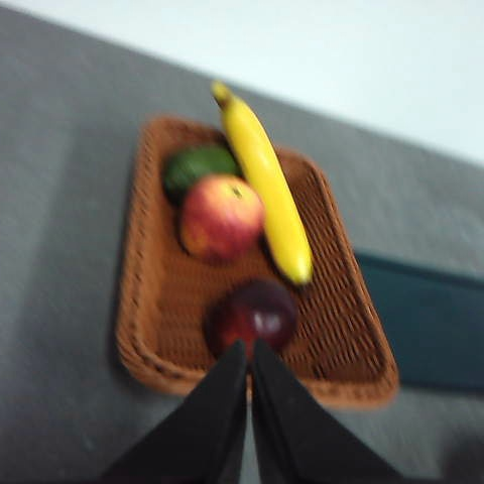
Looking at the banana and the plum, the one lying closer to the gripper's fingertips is the plum.
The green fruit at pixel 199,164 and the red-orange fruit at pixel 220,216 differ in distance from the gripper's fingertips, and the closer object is the red-orange fruit.
